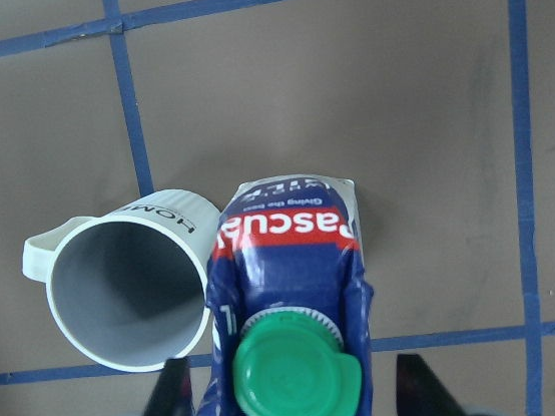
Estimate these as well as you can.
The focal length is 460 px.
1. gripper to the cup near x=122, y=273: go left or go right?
My answer: left.
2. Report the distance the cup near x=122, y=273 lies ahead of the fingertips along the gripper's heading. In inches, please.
About 5.7 inches, forward only.
